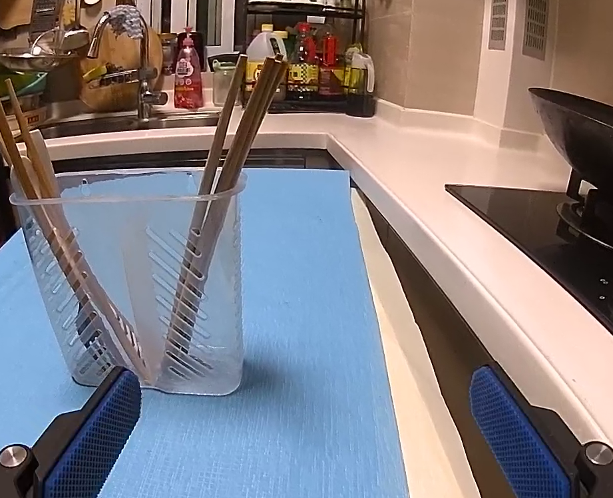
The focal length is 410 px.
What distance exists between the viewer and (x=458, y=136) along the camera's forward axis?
1.025 meters

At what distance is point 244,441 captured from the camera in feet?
0.800

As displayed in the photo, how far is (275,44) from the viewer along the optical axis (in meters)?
1.177

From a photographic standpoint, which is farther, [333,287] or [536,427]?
[333,287]

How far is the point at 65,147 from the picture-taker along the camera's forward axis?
0.815 meters

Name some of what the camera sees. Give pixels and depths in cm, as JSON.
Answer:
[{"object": "holder", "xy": [145, 287], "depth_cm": 24.1}, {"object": "white counter", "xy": [471, 248], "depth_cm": 39.7}]

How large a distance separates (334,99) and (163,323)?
1.162m

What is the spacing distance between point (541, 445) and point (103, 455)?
0.101 meters

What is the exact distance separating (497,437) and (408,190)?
49.0cm

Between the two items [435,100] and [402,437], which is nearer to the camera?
[402,437]

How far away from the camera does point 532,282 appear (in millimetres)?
339

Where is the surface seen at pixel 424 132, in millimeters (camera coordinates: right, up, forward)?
(314, 312, 1027)

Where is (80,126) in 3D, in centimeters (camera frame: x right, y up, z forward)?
(-76.0, 41.9, 118.4)

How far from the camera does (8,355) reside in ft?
0.939

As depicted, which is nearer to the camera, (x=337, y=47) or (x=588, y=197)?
(x=588, y=197)

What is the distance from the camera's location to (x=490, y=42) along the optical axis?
90.7 centimetres

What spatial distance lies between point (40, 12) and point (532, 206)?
1.622m

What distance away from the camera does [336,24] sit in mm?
1254
